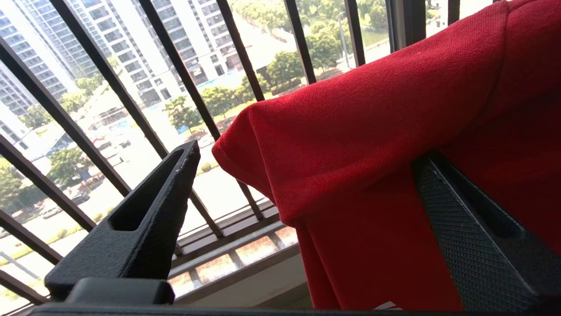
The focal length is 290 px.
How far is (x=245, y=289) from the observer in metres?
0.872

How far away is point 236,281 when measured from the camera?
2.744 feet

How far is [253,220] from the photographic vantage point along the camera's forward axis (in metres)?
0.880

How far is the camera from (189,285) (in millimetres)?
852

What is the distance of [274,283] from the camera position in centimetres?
89.9

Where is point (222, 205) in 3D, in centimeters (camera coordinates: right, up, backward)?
(-18.5, -14.1, -91.8)

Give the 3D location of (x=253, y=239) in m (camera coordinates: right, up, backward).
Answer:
(-0.085, -0.239, -0.880)

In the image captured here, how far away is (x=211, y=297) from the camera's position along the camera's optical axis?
0.845m

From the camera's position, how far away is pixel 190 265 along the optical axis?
2.900 feet

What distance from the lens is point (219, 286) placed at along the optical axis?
2.720 feet

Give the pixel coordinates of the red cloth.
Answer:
(372, 109)
